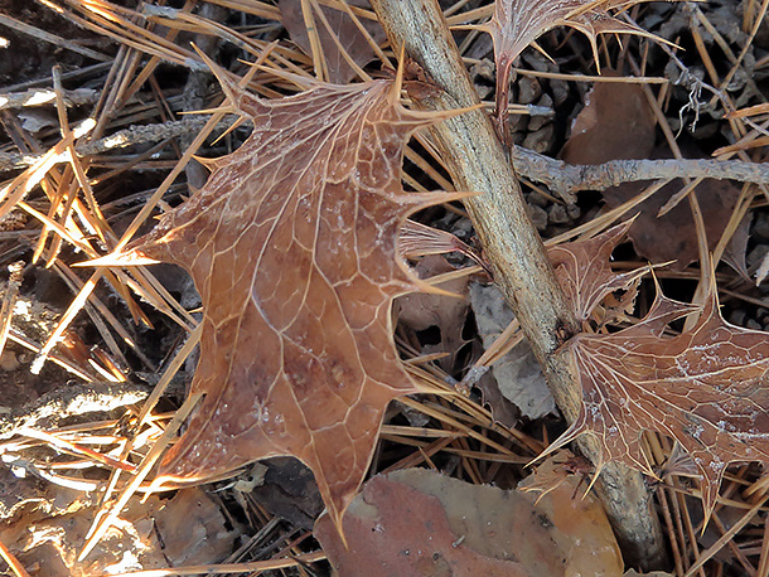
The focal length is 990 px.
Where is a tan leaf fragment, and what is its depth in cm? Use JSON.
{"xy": [298, 285], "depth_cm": 13.6}
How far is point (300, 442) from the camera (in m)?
0.14
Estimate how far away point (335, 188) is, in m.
0.14
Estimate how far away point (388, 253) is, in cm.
13.2
